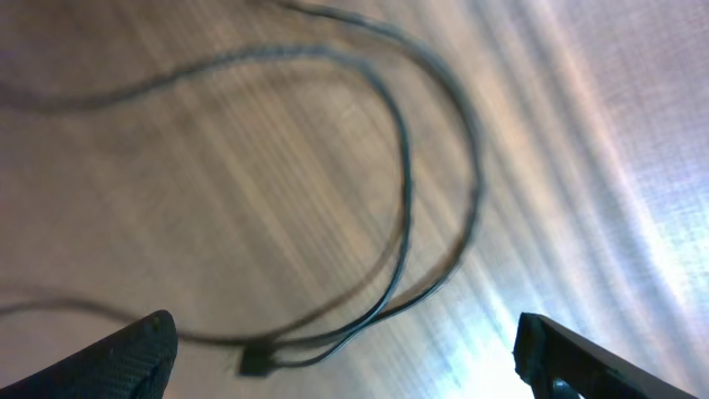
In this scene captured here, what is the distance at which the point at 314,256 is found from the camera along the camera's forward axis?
0.178 meters

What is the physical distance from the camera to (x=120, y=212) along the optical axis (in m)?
0.196

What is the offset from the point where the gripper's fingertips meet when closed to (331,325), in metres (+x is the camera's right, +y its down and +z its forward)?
(-0.010, 0.031, 0.092)

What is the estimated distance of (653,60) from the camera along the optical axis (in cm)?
12.7

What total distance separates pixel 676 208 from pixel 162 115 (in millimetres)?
226

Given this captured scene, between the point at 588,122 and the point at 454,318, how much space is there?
0.334 feet

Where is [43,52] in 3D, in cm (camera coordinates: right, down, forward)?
(-15.4, -7.3, 17.8)

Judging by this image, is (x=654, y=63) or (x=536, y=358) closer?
(x=536, y=358)

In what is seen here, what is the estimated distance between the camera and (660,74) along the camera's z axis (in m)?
0.128

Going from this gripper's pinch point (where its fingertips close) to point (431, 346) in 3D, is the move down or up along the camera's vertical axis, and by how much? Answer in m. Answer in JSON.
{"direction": "down", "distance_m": 0.039}

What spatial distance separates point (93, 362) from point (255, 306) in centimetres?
13.2

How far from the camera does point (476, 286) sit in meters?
0.164

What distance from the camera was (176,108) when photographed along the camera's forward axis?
17.1 centimetres

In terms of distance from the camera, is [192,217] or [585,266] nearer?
[585,266]

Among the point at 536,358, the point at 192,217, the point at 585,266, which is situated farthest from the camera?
the point at 192,217

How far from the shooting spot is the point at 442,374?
18.1cm

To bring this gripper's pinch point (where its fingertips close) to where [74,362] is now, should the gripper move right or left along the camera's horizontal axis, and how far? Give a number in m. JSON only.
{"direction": "left", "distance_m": 0.049}

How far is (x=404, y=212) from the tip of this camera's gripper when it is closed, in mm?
77

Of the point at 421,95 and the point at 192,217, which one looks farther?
the point at 192,217

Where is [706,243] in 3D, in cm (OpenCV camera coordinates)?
(13.9, 1.7, 14.0)

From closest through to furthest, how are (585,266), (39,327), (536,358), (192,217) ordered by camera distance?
1. (536,358)
2. (585,266)
3. (192,217)
4. (39,327)

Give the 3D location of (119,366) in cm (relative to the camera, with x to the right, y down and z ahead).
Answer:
(-4.6, 3.3, 7.1)

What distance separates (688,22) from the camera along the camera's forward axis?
0.122 meters

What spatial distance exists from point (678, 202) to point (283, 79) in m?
0.166

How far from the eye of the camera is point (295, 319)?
191 millimetres

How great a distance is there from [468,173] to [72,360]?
0.453 feet
